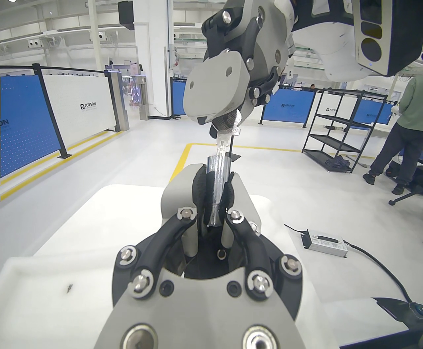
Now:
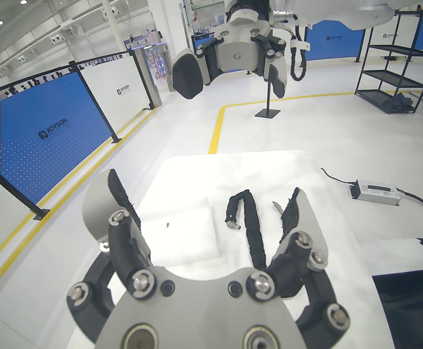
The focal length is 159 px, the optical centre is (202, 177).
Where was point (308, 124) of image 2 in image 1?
[264, 171]
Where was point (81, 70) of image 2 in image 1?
[44, 75]
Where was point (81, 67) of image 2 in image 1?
[49, 73]
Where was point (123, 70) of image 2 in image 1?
[93, 87]
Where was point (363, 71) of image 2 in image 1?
[309, 134]
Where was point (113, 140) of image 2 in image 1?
[61, 155]
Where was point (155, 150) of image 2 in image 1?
[108, 174]
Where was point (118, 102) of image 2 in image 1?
[78, 116]
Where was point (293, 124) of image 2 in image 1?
[251, 169]
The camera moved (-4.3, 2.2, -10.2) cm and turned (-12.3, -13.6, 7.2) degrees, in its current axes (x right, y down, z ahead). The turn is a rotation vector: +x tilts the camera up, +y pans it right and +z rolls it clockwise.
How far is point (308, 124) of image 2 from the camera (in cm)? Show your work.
Same point in image 1: (264, 171)
Lens distortion: small
Corrected for the turn = (264, 171) rotated by (12.3, 13.6, -7.2) degrees = (313, 121)
Parallax in x = 313 − 308 = 5 px, too small to triangulate
Depth ≈ 193.9 cm
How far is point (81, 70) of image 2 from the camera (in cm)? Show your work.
Same point in image 1: (44, 75)
Lens distortion: too large to triangulate
Depth ≈ 208.2 cm
